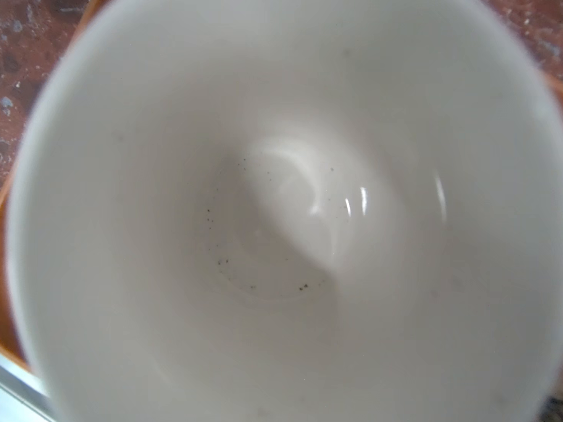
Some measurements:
In the comparison between pixel (530, 6) and pixel (211, 395), the closer to the camera is pixel (211, 395).
From where the picture was taken, pixel (65, 52) is about 12.6 centimetres away.
Pixel (227, 388) lies at a distance from pixel (28, 53) of about 17.9 centimetres.
distance from pixel (550, 36) to pixel (65, 52) is roughly 23.5 centimetres
Pixel (550, 36) lies at roughly 13.2 centimetres from the camera.
Pixel (530, 6) and pixel (202, 392) sit about 19.9 centimetres from each other.
From the lens, pixel (202, 392) is about 6.0 centimetres away.
